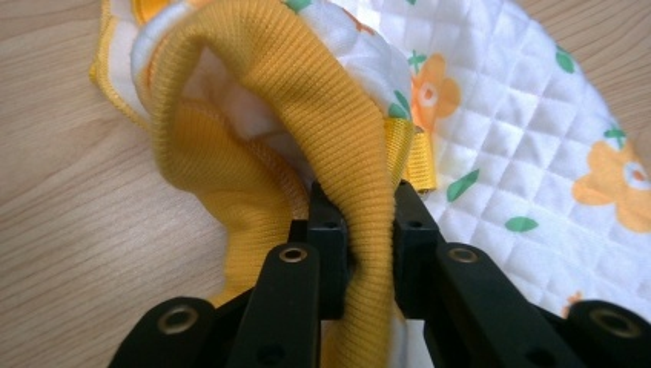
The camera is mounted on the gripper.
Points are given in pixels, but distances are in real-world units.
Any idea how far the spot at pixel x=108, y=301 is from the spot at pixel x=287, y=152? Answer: My estimate is 7.1 cm.
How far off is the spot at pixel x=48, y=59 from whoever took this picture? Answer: Close to 12.4 cm.
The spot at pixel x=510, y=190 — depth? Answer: It's roughly 10.3 cm from the lens.
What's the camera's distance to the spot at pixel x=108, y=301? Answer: Depth: 9.9 cm.
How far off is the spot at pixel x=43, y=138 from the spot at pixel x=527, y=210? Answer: Somewhere around 16.2 cm.
